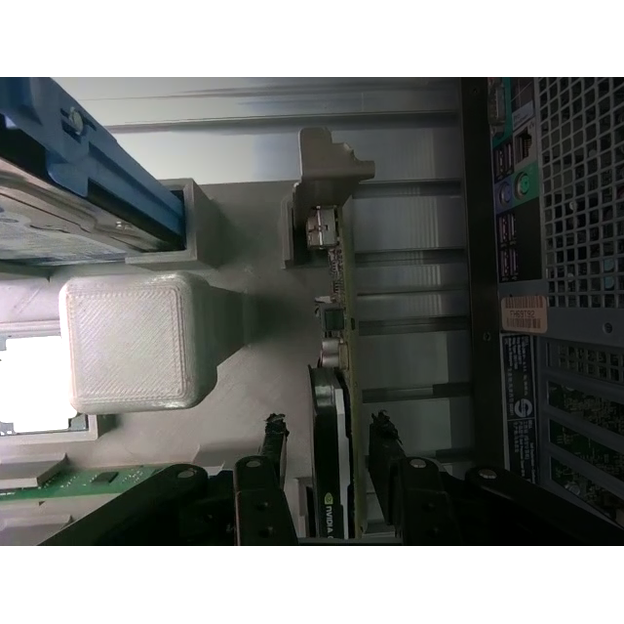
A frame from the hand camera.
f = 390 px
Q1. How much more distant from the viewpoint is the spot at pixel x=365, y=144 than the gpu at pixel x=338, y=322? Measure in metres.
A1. 0.078

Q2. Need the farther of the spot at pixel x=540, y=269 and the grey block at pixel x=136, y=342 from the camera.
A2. spot at pixel x=540, y=269

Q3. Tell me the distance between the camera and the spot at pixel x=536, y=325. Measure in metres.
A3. 0.176

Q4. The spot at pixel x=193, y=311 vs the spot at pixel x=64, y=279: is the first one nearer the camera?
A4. Yes.

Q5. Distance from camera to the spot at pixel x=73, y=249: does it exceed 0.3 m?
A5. No.

